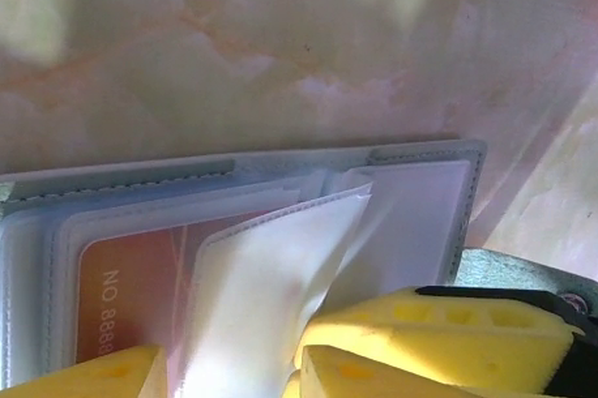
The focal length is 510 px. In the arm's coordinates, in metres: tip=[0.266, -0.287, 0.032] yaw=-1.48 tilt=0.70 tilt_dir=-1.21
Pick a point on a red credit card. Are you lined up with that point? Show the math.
Red credit card: pixel (129, 283)
Where the gripper would land if lowered straight down: (204, 316)
Error right in the picture ≈ -0.016 m
Error up in the picture ≈ 0.013 m
Picture right, in the arm's axes = (cos(yaw), sin(yaw)) = (cos(-1.48), sin(-1.48)) = (0.091, -0.996)
Picture up, in the arm's axes = (-sin(yaw), cos(yaw)) = (0.996, 0.091)
Move = error right × picture right + error up × picture up = -0.016 × (0.091, -0.996) + 0.013 × (0.996, 0.091) = (0.011, 0.017) m
Target = tip + move = (0.266, -0.287) + (0.011, 0.017) = (0.277, -0.270) m
Length of the move = √(0.011² + 0.017²) = 0.02025 m
Lined up (within 0.02 m)? 0.02025 ≥ 0.02, so no
